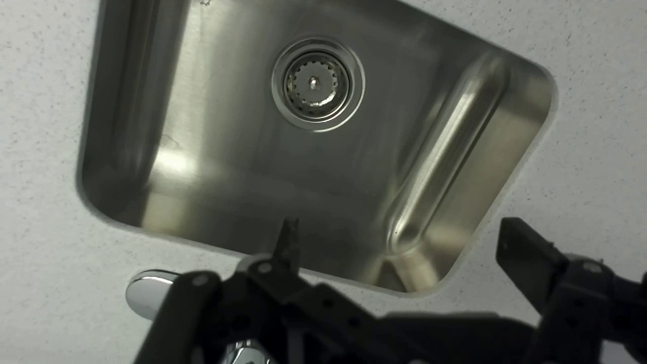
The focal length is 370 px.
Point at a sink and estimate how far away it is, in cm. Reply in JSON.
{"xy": [228, 151], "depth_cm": 49.0}
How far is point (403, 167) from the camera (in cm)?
51.7
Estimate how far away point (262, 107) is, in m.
0.474
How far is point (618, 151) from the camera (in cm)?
35.8
